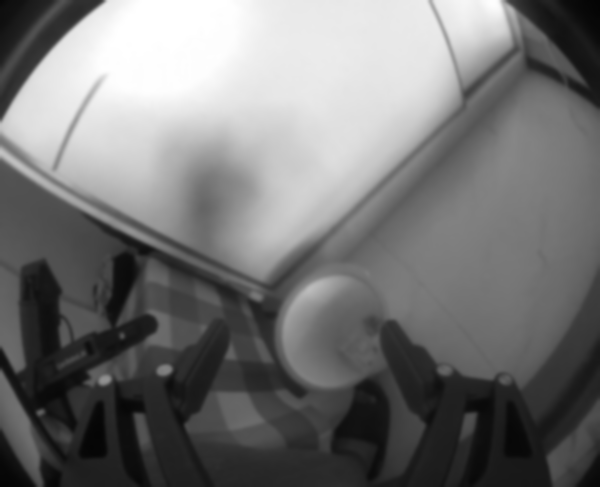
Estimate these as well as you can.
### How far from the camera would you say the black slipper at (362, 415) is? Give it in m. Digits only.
0.383

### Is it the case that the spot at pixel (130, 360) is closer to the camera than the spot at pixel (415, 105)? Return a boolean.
true

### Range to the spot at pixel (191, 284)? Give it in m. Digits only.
0.411

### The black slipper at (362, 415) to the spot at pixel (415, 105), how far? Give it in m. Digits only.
0.665

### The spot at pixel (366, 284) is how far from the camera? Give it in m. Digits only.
0.333

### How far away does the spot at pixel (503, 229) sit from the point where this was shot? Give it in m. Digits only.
0.389

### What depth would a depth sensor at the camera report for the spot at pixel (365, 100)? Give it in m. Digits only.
0.338

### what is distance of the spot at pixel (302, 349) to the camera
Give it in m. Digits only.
0.402

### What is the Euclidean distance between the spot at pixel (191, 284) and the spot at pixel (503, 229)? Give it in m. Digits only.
0.695

